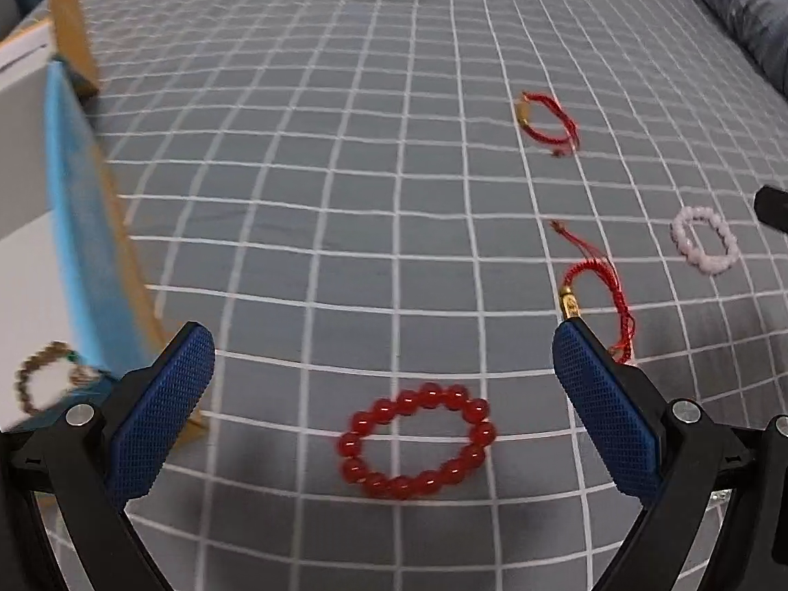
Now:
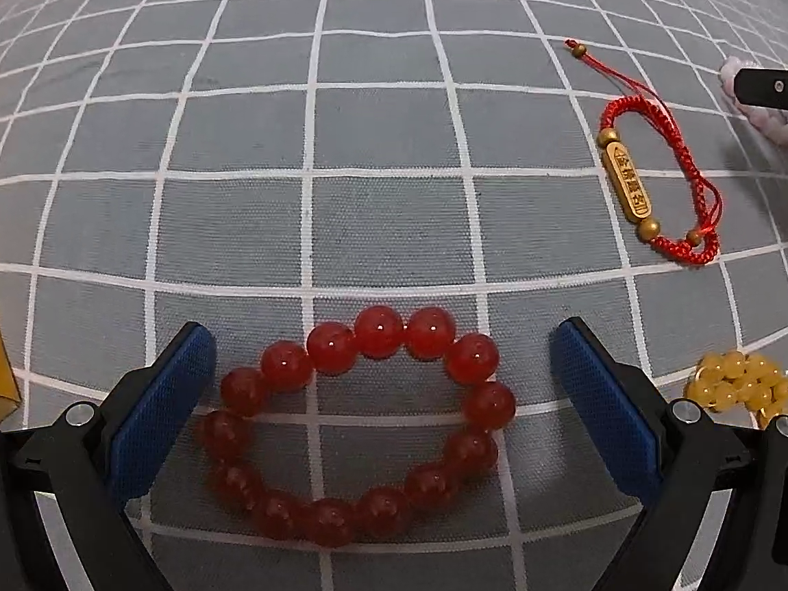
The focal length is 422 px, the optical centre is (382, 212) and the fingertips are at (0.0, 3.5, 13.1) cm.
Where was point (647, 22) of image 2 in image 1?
[620, 186]
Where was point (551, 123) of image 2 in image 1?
[534, 282]
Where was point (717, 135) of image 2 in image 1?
[653, 276]
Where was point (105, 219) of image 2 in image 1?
[274, 327]
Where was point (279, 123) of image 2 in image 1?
[378, 279]
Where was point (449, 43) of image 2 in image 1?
[477, 225]
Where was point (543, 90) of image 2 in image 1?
[532, 259]
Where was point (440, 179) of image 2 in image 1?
[466, 317]
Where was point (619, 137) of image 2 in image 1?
[572, 291]
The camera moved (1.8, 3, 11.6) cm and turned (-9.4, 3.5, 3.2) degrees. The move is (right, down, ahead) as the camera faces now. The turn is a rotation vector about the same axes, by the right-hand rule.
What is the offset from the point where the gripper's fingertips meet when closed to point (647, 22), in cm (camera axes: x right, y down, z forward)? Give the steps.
In image 1: (620, 186)
Lens distortion: too large to triangulate
Depth by eye ≈ 19.5 cm
Right of the camera ≈ 15.7 cm
Down from the camera ≈ -11.2 cm
From the fingertips = (right, down, depth) - fingertips = (15.7, -11.2, 19.5) - (0.0, 3.5, 13.1) = (15.7, -14.7, 6.4) cm
Between the fingers? no
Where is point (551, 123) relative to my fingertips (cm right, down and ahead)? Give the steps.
In image 1: (534, 282)
Lens distortion: too large to triangulate
Depth by eye ≈ 14.3 cm
Right of the camera ≈ 6.2 cm
Down from the camera ≈ -3.2 cm
From the fingertips = (right, down, depth) - fingertips = (6.2, -3.2, 14.3) - (0.0, 3.5, 13.1) = (6.2, -6.7, 1.2) cm
Between the fingers? no
